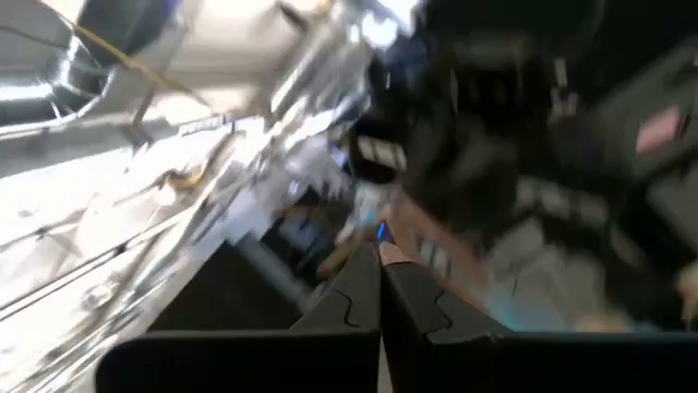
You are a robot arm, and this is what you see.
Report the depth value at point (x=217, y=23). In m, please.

about 3.127m

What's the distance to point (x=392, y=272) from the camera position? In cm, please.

about 8.4cm

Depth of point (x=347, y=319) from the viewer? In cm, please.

about 6.1cm

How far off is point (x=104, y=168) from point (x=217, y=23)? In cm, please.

about 160.2cm

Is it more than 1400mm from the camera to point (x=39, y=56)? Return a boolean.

true

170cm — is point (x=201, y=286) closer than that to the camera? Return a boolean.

false

